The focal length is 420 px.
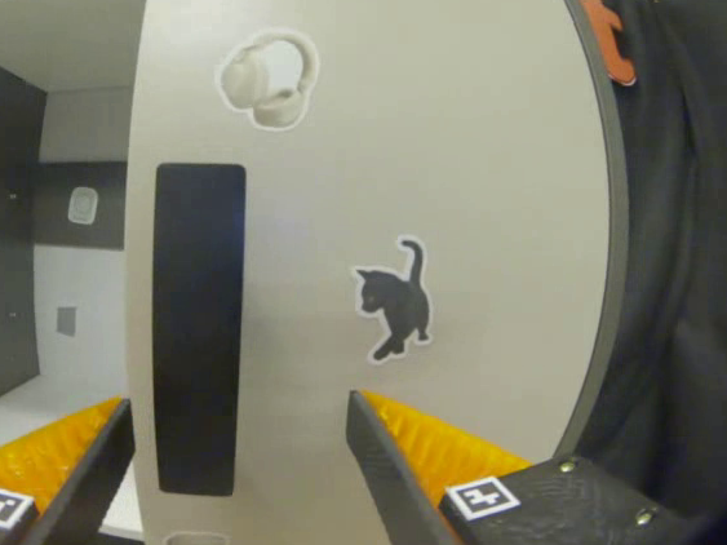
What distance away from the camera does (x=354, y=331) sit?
7.00 inches

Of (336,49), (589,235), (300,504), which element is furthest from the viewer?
(589,235)

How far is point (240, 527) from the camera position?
0.179m

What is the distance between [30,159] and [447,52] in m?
0.497

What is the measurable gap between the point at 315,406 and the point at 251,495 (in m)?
0.067

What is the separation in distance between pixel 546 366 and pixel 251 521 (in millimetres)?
179

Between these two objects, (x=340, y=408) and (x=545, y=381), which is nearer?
(x=340, y=408)

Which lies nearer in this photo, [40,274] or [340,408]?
[340,408]

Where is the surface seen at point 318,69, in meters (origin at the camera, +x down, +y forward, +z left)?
(-0.101, 0.163, 0.015)

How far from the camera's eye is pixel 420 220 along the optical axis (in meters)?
0.180

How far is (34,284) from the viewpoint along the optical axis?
41.2 centimetres

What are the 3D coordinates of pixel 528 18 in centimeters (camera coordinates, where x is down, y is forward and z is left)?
(-15.5, 18.6, -11.2)

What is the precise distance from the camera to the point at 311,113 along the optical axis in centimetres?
16.4

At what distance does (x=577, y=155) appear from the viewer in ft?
0.652

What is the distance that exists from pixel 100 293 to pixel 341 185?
0.420 metres

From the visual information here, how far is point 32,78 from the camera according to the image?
0.322 meters

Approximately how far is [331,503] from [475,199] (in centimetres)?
18.3

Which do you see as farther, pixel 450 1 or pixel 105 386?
pixel 105 386

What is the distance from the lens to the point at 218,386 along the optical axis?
13.3cm

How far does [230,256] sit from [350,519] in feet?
0.585

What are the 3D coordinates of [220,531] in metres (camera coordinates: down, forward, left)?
(0.164, 0.177, 0.062)

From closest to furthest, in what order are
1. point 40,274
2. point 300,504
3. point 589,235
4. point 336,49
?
point 336,49 < point 300,504 < point 589,235 < point 40,274

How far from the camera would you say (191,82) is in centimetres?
15.0
